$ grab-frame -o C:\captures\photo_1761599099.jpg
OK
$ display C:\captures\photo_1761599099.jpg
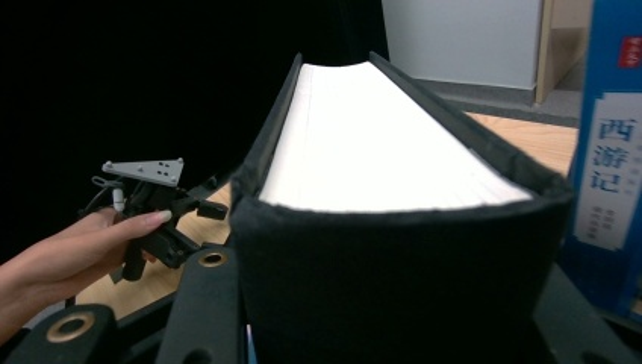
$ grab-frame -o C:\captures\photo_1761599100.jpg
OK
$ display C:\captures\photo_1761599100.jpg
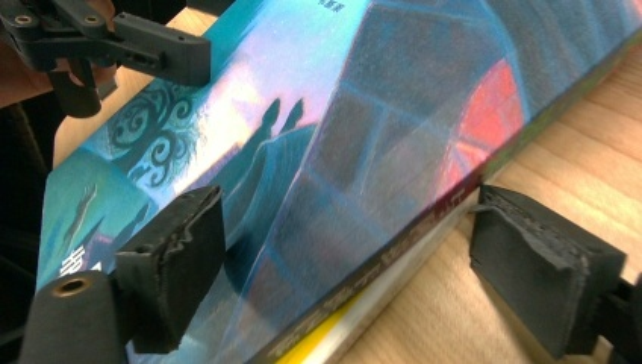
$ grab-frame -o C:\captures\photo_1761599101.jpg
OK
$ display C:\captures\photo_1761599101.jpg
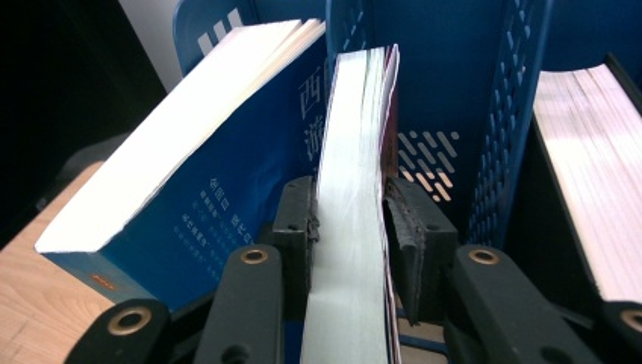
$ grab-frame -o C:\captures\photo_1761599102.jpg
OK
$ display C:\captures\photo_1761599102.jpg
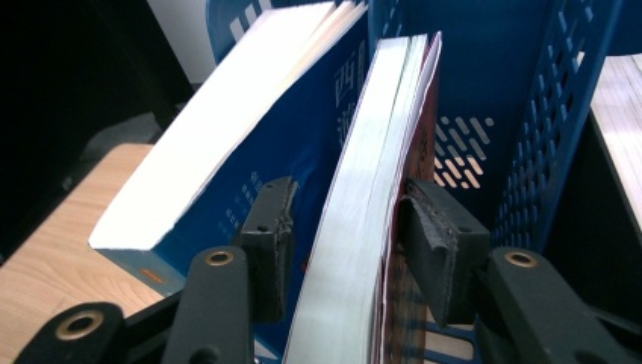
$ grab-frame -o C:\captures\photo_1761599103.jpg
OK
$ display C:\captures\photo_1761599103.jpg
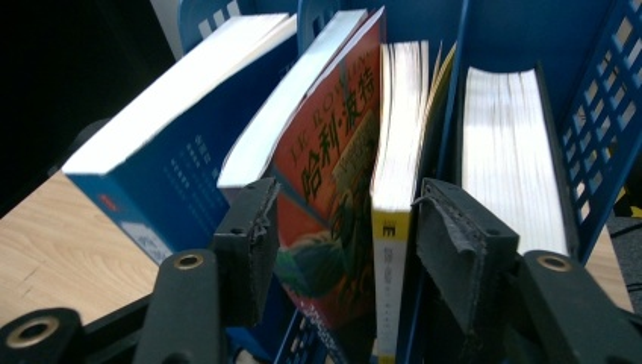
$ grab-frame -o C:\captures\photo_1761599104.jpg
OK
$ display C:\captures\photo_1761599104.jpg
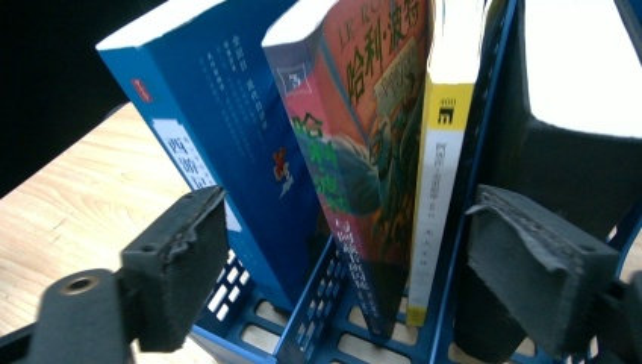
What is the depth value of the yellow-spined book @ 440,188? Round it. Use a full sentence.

Relative to the camera, the yellow-spined book @ 440,188 sits at a depth of 15 centimetres.

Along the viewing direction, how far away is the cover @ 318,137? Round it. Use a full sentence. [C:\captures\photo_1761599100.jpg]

The distance from the camera to the cover @ 318,137 is 10 centimetres.

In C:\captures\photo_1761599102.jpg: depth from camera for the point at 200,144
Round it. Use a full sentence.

The point at 200,144 has a depth from the camera of 12 centimetres.

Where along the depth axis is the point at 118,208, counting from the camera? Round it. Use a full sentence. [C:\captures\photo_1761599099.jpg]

The camera sees the point at 118,208 at a depth of 36 centimetres.

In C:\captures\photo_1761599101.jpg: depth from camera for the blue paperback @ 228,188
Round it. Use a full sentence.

The blue paperback @ 228,188 sits 14 centimetres from the camera.

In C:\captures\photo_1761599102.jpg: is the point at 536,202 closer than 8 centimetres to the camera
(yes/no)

no

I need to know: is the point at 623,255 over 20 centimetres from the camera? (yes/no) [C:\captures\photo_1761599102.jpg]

no

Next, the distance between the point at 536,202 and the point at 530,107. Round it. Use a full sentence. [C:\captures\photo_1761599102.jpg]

Measured in 3D, the distance from the point at 536,202 to the point at 530,107 is 7 centimetres.

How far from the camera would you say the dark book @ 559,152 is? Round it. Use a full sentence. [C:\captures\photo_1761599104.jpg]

The estimated depth of the dark book @ 559,152 from the camera is 11 centimetres.

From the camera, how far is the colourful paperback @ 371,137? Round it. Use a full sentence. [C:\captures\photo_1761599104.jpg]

The image puts the colourful paperback @ 371,137 at a depth of 17 centimetres.

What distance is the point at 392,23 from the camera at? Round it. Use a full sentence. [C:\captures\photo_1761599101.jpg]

In camera coordinates, the point at 392,23 has a depth of 21 centimetres.

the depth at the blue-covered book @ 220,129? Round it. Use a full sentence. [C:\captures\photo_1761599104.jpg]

The z-distance from the camera to the blue-covered book @ 220,129 is 17 centimetres.

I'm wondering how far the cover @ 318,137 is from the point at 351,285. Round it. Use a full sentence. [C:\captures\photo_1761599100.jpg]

The vector from the point at 351,285 to the cover @ 318,137 has a length of 4 centimetres.

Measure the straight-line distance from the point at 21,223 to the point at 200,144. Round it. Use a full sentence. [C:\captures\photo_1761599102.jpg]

Between the point at 21,223 and the point at 200,144, the distance is 174 centimetres.

